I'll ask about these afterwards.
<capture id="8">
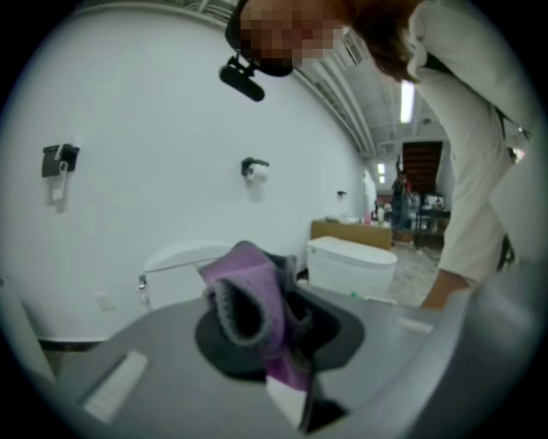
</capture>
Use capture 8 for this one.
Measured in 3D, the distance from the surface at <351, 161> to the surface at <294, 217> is 2.52 m.
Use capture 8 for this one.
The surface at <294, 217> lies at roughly 1.21 m from the camera.
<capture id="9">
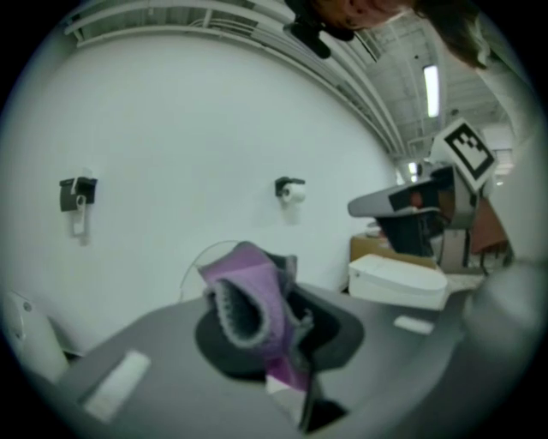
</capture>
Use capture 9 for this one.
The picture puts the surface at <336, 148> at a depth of 1.12 m.
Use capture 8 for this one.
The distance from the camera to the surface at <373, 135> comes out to 2.62 m.
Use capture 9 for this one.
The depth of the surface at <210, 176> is 0.56 m.
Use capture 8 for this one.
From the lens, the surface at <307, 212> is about 1.37 m away.
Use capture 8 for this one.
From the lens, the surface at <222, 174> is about 0.71 m away.
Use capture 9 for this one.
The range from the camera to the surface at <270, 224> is 0.72 m.
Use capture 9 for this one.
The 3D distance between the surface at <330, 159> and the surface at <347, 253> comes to 0.92 m.
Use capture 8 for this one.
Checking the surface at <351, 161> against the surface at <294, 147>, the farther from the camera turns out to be the surface at <351, 161>.
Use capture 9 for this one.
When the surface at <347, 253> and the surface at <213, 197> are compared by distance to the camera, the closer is the surface at <213, 197>.
